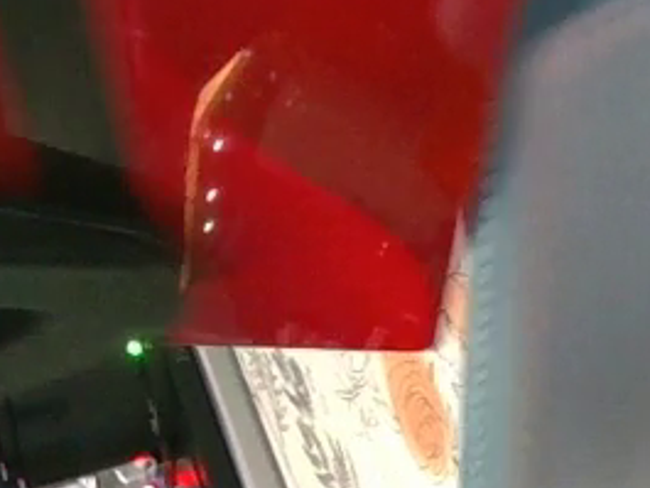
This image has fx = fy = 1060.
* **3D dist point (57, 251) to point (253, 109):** 3 cm.
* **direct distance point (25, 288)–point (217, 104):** 3 cm.
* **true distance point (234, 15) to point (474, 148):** 3 cm.
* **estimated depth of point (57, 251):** 12 cm.
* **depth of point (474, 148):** 11 cm.
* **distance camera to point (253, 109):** 10 cm.
